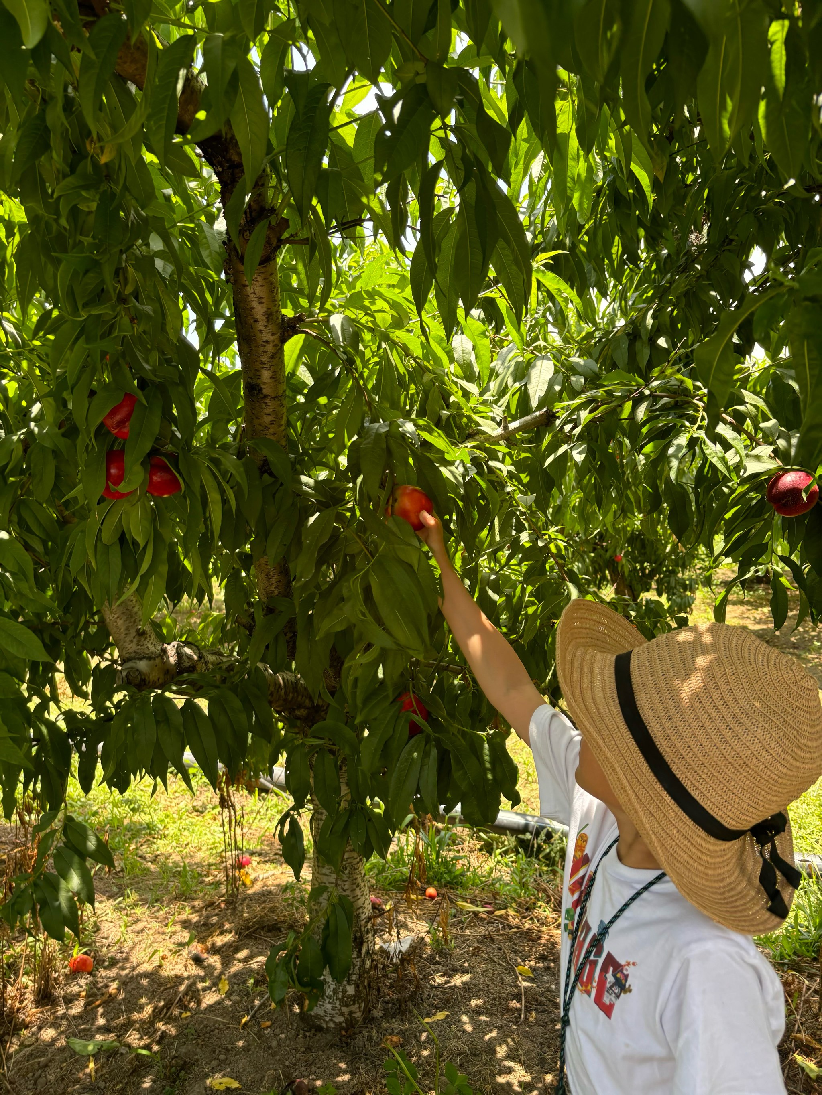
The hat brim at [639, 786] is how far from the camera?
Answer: 828 millimeters.
